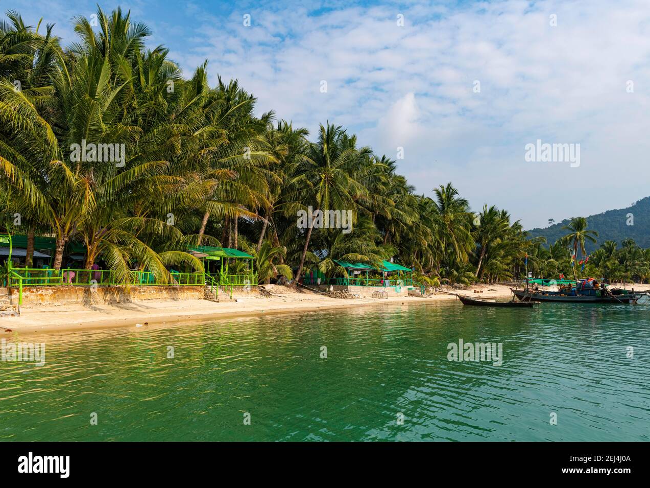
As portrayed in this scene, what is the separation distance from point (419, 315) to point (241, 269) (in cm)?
1438

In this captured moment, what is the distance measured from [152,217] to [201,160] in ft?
16.2

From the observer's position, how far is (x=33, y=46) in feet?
76.6

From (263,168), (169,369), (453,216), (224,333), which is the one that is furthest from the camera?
(453,216)

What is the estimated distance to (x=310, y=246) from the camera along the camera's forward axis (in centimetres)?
4353

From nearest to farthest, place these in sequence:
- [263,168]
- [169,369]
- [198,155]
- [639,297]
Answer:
1. [169,369]
2. [198,155]
3. [263,168]
4. [639,297]

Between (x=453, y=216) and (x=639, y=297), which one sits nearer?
(x=639, y=297)

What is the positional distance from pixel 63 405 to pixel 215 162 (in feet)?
73.4

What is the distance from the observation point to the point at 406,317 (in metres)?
27.1

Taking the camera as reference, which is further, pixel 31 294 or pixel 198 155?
pixel 198 155

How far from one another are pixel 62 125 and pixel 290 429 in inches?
824

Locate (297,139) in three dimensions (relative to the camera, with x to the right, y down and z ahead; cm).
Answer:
(-291, -1106, 4134)

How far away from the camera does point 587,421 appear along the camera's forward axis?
814cm

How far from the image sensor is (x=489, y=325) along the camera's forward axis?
23.8 meters

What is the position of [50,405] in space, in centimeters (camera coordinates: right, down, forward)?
(-560, 330, 798)

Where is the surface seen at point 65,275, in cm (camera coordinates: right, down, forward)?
(-1395, 167, 2097)

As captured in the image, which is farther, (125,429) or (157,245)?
(157,245)

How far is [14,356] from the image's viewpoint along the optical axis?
38.4 ft

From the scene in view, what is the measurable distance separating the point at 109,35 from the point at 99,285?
52.4ft

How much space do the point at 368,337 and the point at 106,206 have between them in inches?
570

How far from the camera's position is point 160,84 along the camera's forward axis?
25651 mm

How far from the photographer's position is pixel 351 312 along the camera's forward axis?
29707 millimetres

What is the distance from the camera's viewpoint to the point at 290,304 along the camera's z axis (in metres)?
30.7
